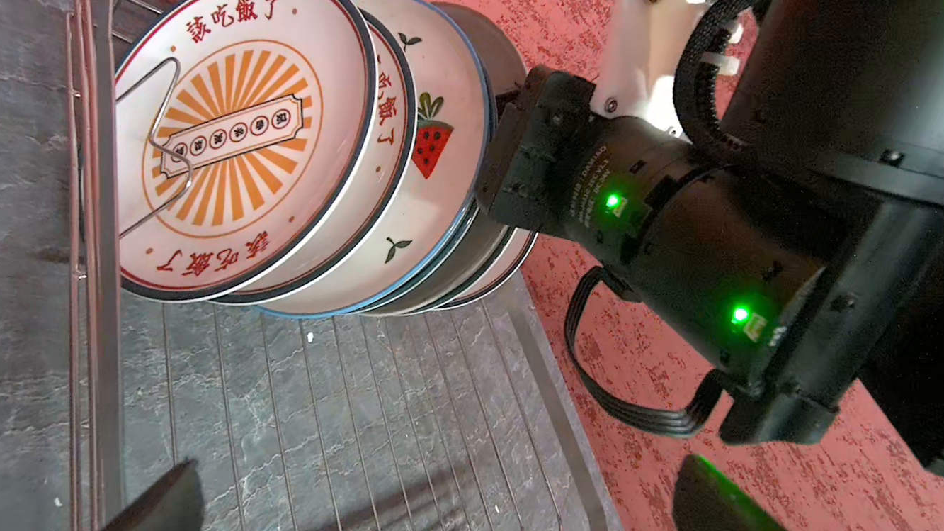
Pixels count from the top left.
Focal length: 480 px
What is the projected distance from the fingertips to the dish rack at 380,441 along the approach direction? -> About 18.8 cm.
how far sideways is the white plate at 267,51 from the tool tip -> Left 9.7 cm.
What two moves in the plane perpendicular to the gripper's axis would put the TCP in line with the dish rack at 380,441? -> Left 4.4 cm / down 22.1 cm.
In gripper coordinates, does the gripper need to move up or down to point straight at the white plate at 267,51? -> Up.
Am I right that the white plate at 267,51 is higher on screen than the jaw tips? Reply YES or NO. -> YES.
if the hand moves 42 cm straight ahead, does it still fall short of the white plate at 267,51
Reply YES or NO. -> NO.
